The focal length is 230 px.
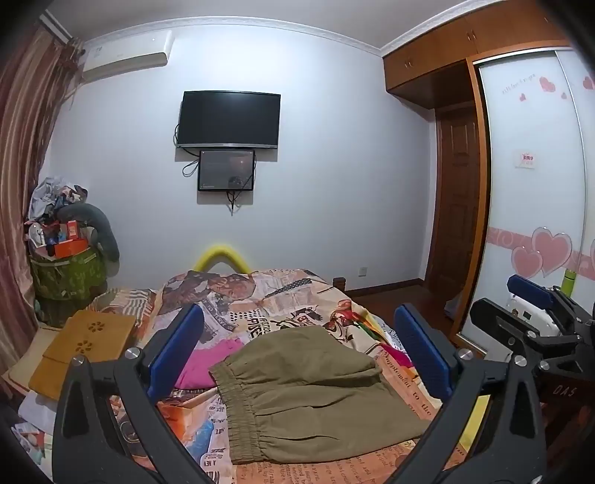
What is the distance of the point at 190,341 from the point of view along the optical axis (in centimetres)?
10.1

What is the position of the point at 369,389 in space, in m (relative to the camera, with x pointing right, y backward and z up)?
(0.173, -0.454, -0.367)

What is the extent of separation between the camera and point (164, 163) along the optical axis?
4.594ft

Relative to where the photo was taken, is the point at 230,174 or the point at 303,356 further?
the point at 230,174

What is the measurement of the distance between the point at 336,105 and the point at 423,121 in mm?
1152

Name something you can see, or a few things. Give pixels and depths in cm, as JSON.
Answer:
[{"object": "olive pants", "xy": [312, 391], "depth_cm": 41.7}, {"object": "pink cloth", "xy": [208, 361], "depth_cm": 55.9}, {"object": "bed", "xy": [298, 298], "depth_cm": 88.7}, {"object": "black TV", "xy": [229, 119], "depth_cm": 141.6}]

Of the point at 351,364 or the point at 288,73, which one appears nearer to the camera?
the point at 351,364

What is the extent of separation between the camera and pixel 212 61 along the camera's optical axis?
51.36 inches

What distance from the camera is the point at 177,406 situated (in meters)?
0.368

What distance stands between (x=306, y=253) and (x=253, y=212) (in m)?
0.553

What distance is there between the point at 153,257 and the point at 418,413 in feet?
5.966

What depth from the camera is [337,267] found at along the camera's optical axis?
2.044 metres

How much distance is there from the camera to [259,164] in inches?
64.19

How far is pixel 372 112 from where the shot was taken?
5.993 feet

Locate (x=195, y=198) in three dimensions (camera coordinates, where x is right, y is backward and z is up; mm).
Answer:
(-754, -1534, 302)

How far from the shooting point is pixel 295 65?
1513 mm

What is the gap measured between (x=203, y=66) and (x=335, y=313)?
1.915 meters

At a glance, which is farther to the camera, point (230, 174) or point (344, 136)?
point (344, 136)
